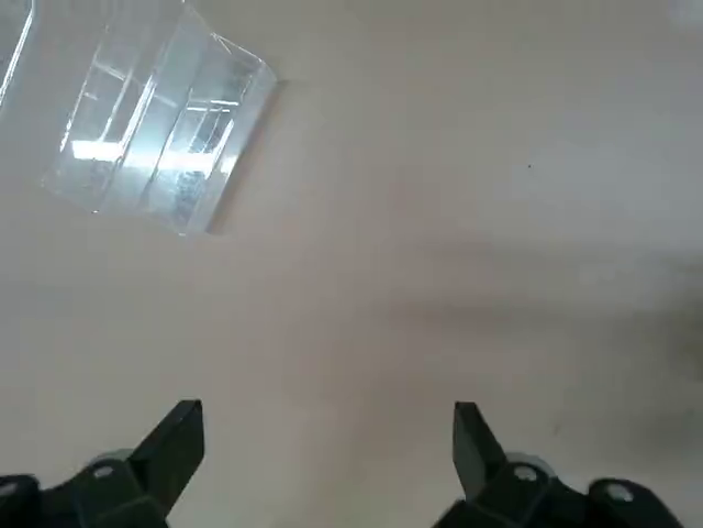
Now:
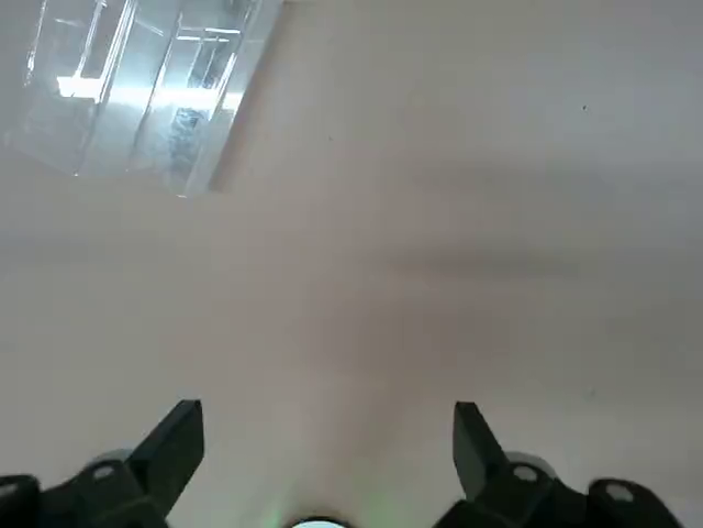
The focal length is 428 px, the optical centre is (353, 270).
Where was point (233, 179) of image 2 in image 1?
[228, 225]
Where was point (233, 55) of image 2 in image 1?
[231, 122]
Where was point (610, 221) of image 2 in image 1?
[558, 261]
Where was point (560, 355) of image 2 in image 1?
[525, 386]
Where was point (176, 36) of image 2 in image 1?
[185, 107]
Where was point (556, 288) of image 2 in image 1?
[516, 322]
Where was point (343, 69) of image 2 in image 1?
[323, 134]
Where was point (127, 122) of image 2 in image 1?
[140, 176]
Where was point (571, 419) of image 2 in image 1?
[540, 449]
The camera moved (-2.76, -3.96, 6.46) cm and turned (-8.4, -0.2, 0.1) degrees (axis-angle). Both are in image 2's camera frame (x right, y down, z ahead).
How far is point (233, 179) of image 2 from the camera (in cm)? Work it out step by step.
Same point in image 1: (228, 225)
Lens distortion: small
Corrected for the turn = (228, 225) rotated by (8.4, 0.2, -0.1) degrees = (226, 160)
Disparity in y = 160 - 179 = -19 px
Pixels from centre = 160 - 270 = -110 px
Depth = (focal length × move down - pixels from centre × move ahead) / disparity = (428 × (-3.96) - (-110) × 6.46) / (-19) = (-1694.88 - (-710.6)) / (-19) = -984.28 / (-19) = 51.8 cm
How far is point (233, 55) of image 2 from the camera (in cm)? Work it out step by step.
Same point in image 1: (231, 122)
Lens distortion: small
Corrected for the turn = (231, 122) rotated by (8.4, 0.2, -0.1) degrees = (224, 48)
Disparity in x = 224 - 233 = -9 px, too small to triangulate
Depth ≈ 48.1 cm
